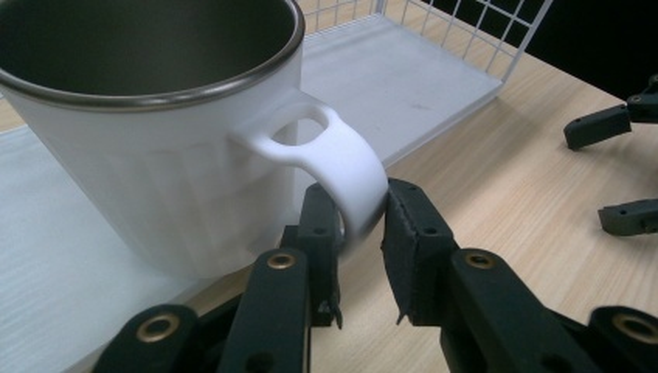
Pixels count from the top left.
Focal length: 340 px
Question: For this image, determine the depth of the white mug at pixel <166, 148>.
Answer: 8.3 centimeters.

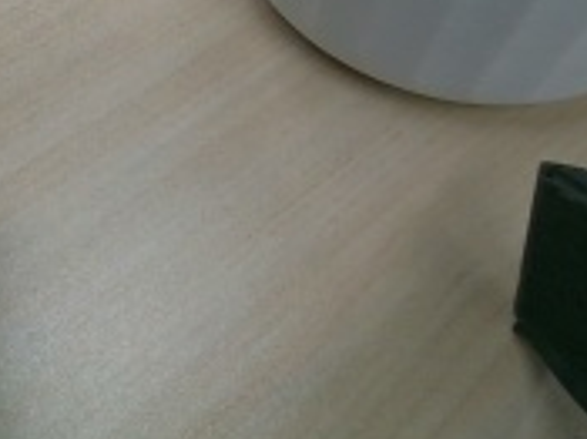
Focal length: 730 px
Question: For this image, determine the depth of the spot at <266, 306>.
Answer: 10.7 centimeters.

